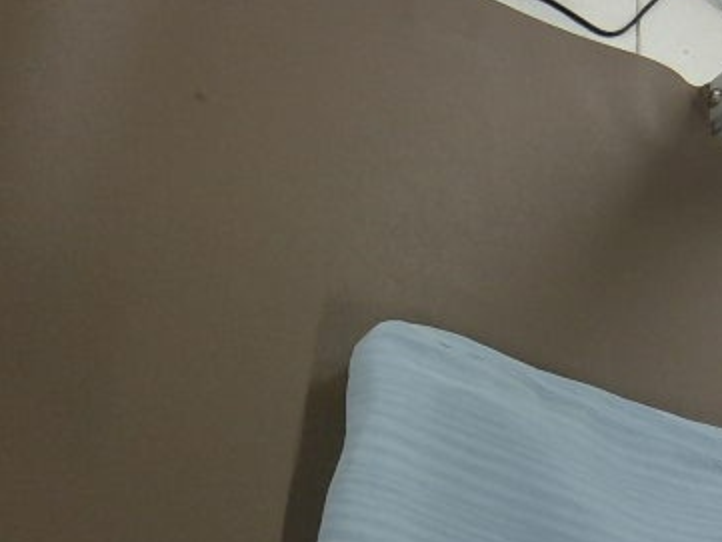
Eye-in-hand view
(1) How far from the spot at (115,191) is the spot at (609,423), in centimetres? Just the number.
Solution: 20.6
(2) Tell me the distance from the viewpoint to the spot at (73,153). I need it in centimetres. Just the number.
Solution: 33.0
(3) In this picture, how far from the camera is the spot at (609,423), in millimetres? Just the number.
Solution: 361
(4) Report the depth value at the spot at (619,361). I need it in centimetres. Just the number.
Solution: 39.0
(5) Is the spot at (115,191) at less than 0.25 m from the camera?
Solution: no
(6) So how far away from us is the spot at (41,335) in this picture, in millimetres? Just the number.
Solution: 300
